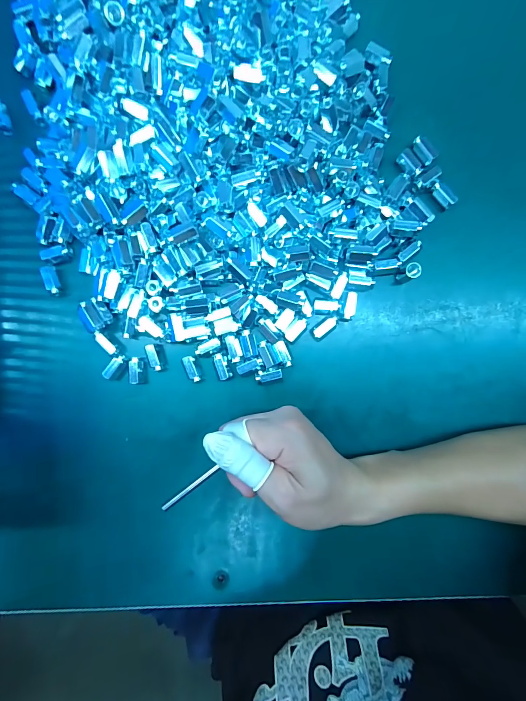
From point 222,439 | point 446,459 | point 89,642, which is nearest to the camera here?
point 222,439

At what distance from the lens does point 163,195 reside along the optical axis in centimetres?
26.0

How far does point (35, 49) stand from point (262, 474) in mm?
350

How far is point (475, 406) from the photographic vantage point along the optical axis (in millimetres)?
272

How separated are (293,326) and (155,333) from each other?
4.18 inches

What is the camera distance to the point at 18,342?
0.970 feet

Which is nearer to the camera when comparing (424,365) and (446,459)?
(446,459)

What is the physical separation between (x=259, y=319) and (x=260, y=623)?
1.087 feet

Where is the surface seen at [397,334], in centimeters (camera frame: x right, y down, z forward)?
(11.1, -1.2, 27.5)

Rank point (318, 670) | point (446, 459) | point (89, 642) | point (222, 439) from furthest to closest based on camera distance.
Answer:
point (89, 642) → point (318, 670) → point (446, 459) → point (222, 439)

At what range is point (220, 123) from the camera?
0.25m

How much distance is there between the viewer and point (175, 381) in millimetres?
281

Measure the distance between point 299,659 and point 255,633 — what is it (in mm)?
105

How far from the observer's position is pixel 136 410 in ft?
0.91

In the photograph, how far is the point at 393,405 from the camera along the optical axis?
0.27 meters

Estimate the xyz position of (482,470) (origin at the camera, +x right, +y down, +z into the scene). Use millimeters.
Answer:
(147, 81, 215)

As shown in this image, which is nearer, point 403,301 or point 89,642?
point 403,301

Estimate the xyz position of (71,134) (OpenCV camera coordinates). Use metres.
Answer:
(-0.140, -0.155, 0.262)

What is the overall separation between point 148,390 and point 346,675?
0.29m

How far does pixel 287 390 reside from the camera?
276 millimetres

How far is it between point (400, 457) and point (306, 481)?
0.09 m

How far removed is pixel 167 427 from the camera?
27.9 centimetres

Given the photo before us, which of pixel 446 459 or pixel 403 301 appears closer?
pixel 446 459
